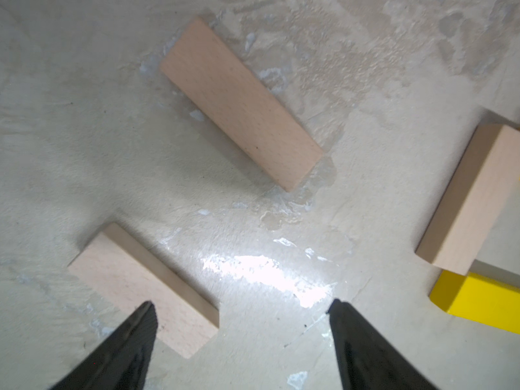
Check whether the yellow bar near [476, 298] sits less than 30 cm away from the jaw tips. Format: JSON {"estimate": true}
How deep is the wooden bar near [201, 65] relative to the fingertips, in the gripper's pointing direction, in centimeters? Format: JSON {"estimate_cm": 5.6}
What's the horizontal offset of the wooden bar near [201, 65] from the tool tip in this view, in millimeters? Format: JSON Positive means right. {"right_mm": -24}
